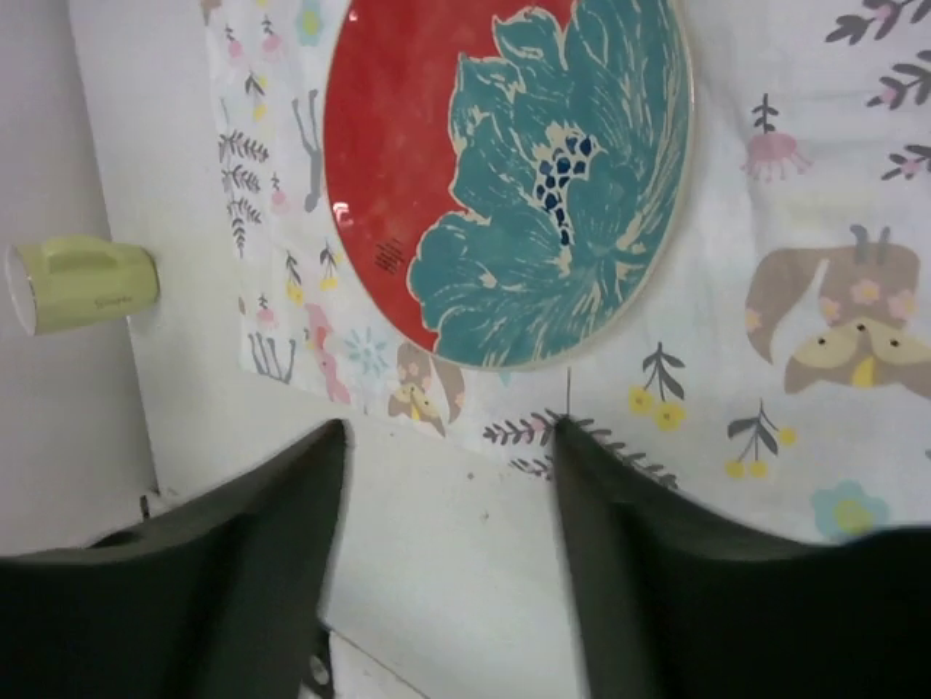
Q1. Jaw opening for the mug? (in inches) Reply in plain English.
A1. I'd estimate 3.2 inches.

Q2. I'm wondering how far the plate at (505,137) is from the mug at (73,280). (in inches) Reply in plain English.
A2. Around 17.5 inches, point to point.

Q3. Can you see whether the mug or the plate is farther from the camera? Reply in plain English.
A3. Looks like the mug.

